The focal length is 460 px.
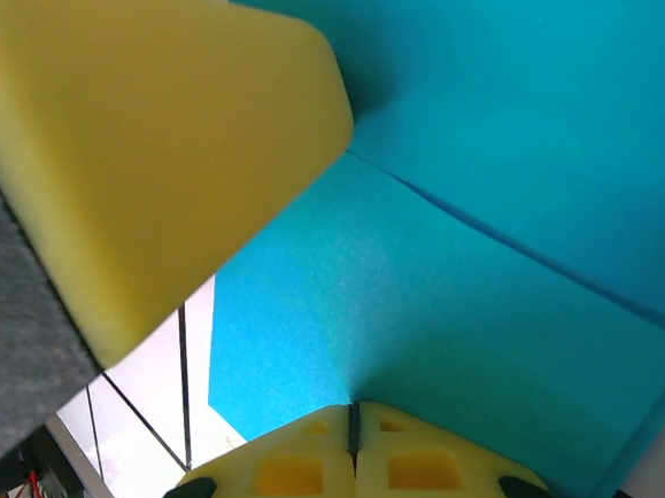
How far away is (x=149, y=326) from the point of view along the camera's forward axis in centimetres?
4.1

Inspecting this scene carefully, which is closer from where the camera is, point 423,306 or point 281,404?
point 423,306

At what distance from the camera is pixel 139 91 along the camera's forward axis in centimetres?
3.9

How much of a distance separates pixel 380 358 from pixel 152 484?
0.17 m

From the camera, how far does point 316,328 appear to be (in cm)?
9.5

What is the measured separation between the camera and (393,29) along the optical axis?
0.07 meters

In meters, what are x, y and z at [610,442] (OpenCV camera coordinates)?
(0.037, 0.026, 0.059)

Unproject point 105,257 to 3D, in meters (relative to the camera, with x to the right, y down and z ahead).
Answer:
(-0.019, 0.001, 0.038)

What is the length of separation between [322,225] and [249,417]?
6.7cm

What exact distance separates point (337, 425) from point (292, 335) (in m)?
0.03

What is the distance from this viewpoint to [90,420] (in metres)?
0.25

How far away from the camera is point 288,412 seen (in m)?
0.11

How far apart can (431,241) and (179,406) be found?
0.12m

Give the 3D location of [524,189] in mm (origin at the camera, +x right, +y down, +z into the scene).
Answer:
(25, -8, 59)

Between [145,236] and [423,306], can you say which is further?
[423,306]

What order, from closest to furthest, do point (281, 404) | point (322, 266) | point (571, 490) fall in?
point (571, 490) < point (322, 266) < point (281, 404)

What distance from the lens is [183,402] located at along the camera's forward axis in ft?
0.51

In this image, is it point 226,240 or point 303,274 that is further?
point 303,274

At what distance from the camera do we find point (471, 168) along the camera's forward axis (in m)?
0.06

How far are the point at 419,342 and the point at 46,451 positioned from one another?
36.2cm

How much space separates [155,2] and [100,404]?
23.8 centimetres

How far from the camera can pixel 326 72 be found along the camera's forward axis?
0.06m

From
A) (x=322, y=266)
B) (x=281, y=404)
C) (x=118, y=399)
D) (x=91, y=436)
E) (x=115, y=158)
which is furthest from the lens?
(x=91, y=436)
